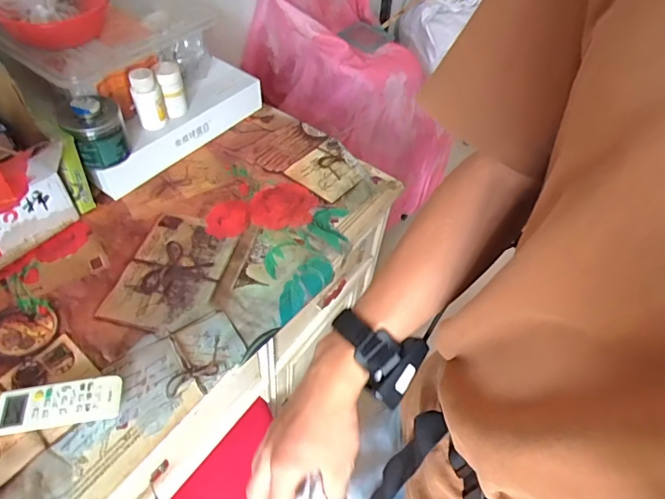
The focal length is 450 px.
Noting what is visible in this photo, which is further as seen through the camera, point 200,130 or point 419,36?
point 419,36

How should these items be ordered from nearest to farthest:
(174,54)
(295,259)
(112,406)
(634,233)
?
(634,233)
(112,406)
(295,259)
(174,54)

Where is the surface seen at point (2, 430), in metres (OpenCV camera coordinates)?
(-0.356, 0.196, 0.490)

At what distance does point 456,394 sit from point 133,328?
1.392 feet

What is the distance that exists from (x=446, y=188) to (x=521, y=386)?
176mm

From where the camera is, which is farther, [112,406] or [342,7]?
[342,7]

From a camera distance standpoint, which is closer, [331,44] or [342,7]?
[331,44]

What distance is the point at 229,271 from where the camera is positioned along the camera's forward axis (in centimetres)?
65.5

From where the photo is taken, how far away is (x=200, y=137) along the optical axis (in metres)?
0.806

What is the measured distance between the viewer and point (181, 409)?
0.527 meters

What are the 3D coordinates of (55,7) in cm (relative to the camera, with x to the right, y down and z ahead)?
(-39.8, -34.8, 65.2)

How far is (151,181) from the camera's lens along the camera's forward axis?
2.472 ft

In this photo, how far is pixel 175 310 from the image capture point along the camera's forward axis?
23.79 inches

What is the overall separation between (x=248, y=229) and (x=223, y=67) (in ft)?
1.162

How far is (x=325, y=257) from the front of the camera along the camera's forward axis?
2.260 ft

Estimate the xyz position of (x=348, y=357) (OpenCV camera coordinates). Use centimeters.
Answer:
(1.3, 9.1, 38.5)

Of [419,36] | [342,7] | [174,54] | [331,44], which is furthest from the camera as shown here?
[419,36]

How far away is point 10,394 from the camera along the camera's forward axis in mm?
507

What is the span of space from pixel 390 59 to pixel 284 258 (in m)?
0.798

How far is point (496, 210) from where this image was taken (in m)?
0.366

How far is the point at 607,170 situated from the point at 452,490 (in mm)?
290

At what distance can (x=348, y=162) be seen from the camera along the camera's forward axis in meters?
0.817

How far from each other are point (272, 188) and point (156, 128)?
214mm
